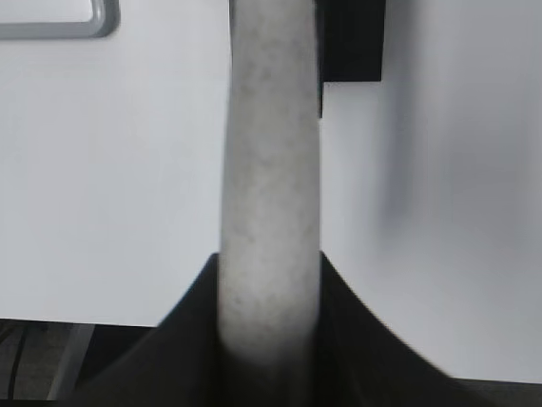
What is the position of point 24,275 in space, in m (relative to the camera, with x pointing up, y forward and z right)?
(-0.048, 0.318, -0.166)

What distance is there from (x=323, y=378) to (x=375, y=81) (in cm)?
19.3

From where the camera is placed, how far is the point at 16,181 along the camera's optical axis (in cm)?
29.5

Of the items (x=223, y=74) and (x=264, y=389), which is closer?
(x=264, y=389)

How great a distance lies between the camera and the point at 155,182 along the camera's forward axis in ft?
0.932

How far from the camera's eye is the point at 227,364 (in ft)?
0.268

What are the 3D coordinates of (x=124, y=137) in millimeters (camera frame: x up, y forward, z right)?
(39, 276, -87)

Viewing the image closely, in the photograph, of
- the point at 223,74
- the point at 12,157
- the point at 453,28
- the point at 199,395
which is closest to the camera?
the point at 199,395

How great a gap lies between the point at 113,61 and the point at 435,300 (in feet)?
0.779

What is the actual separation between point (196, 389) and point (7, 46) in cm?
26.9

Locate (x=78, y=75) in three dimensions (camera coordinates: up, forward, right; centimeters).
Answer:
(7.3, 26.6, -11.0)

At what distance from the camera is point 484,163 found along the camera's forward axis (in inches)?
10.12

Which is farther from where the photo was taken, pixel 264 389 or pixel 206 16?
pixel 206 16

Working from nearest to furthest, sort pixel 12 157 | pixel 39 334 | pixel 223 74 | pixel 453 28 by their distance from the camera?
pixel 453 28, pixel 223 74, pixel 12 157, pixel 39 334

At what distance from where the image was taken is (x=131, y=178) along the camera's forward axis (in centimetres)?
28.5

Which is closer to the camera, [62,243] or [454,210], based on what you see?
[454,210]

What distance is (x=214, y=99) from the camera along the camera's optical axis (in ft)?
0.860

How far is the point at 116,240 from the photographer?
11.85 inches

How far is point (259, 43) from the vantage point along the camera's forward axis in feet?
0.264

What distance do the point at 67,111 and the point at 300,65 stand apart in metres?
0.232

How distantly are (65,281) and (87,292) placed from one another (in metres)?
0.017

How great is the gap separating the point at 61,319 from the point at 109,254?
0.214ft

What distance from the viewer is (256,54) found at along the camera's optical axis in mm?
80
